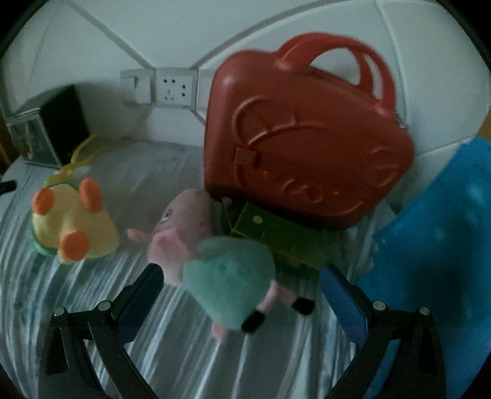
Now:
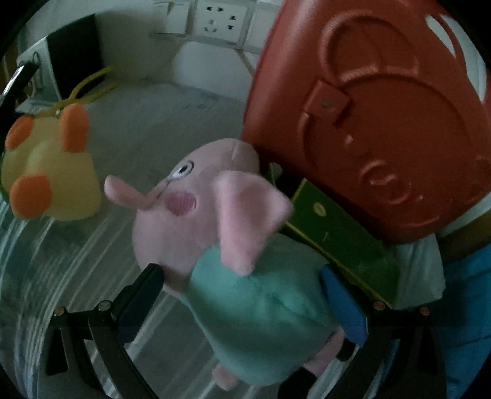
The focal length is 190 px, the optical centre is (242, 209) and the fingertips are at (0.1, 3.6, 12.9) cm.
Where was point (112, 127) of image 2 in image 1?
[112, 185]
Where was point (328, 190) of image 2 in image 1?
[265, 204]
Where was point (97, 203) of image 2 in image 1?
[117, 242]
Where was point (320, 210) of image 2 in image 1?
[258, 219]
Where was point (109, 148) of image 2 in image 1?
[114, 201]
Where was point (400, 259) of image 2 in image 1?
[347, 239]
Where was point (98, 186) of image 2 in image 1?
[116, 231]
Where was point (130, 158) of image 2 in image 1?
[133, 207]
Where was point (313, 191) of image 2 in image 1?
[253, 209]
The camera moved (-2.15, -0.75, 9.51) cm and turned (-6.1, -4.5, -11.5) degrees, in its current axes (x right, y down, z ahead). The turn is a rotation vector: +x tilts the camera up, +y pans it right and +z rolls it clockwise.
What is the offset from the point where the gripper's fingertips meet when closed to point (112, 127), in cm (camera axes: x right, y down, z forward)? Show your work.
Same point in image 1: (112, 185)
Lens distortion: too large to triangulate
Depth ≈ 19.3 cm
Right of the camera ≈ -17.5 cm
Down from the camera ≈ -11.0 cm
From the fingertips = (right, down, depth) - fingertips = (-17.5, -11.0, 19.3) - (0.1, 3.6, 12.9) = (-17.6, -14.6, 6.4) cm
Is that point where the fingertips would close? no
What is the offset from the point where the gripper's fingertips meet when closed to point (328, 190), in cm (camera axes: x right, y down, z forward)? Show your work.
Same point in image 1: (265, 204)
Lens distortion: too large to triangulate
Depth ≈ 15.3 cm
Right of the camera ≈ 7.4 cm
Down from the camera ≈ -1.7 cm
From the fingertips = (right, down, depth) - fingertips = (7.4, -1.7, 15.3) - (0.1, 3.6, 12.9) = (7.3, -5.3, 2.4) cm
Is that point where the fingertips would close? no
